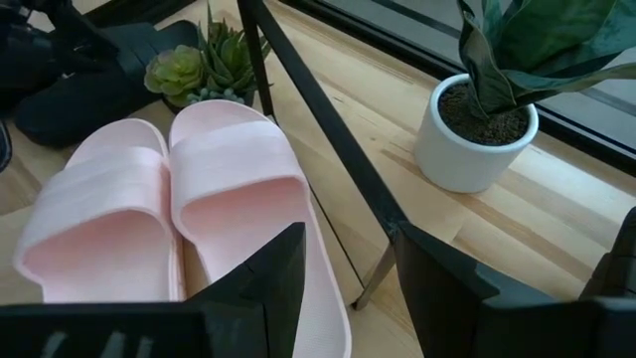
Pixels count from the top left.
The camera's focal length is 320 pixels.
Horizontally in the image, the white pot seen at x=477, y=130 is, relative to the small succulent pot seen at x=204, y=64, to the right.
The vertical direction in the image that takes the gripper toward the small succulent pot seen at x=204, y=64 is up.
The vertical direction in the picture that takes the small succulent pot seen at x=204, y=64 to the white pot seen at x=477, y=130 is down.
